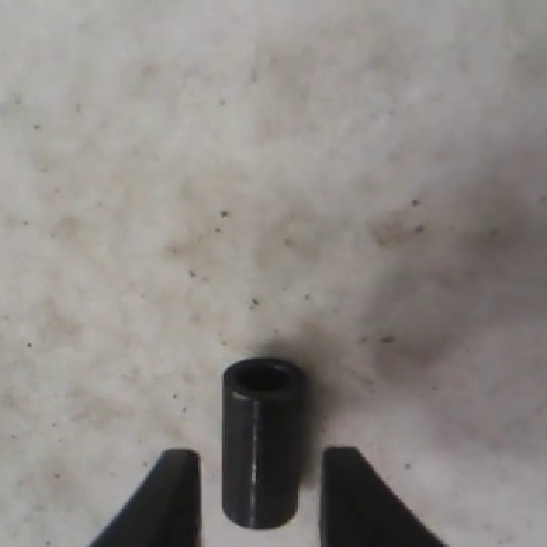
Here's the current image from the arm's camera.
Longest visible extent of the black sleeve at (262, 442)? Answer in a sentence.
It comes to about 38 millimeters.
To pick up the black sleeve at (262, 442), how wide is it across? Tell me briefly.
About 18 millimeters across.
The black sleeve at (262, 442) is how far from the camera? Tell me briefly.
Around 145 millimeters.
